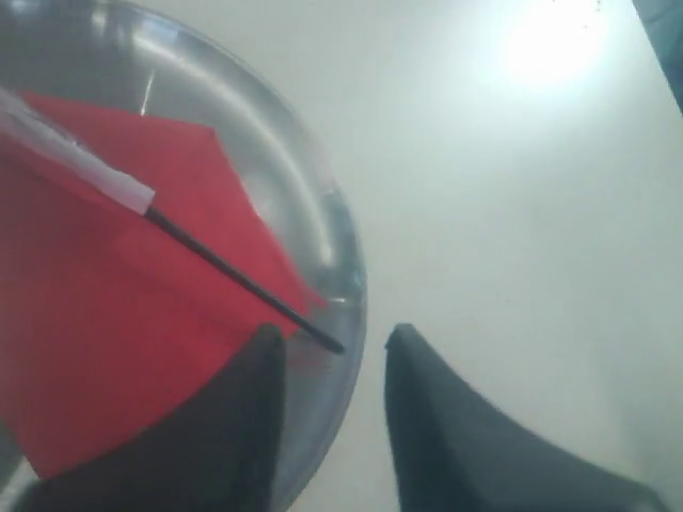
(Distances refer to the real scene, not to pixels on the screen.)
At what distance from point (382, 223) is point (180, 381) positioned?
0.160 m

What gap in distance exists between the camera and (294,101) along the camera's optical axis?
0.329 meters

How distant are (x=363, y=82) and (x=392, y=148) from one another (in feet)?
0.167

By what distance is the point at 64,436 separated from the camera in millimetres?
216

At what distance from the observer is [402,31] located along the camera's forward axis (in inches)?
16.13

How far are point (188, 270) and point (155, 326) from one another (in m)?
0.030

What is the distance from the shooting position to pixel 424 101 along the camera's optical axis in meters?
0.400

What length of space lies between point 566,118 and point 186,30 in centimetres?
37.2

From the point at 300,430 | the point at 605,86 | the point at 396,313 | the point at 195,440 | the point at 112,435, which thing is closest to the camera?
the point at 195,440

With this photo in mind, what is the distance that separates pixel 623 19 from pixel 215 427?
74.1 centimetres

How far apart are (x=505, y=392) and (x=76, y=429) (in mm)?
264

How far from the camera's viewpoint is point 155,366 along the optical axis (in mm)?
239

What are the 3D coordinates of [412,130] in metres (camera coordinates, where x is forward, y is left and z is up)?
(0.383, -0.053, 0.075)

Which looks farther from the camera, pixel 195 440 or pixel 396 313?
pixel 396 313

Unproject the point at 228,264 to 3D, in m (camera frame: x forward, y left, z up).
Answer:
(0.261, 0.055, -0.016)

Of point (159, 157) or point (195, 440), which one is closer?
point (195, 440)

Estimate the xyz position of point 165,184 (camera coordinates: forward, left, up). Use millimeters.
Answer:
(253, 84, 23)

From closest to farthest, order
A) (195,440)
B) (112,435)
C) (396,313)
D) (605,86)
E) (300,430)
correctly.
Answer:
(195,440), (112,435), (300,430), (396,313), (605,86)

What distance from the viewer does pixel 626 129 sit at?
0.569m

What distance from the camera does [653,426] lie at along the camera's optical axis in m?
0.441

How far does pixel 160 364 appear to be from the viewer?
0.240 meters

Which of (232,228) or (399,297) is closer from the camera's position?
(232,228)

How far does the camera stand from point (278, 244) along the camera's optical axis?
28.5 cm
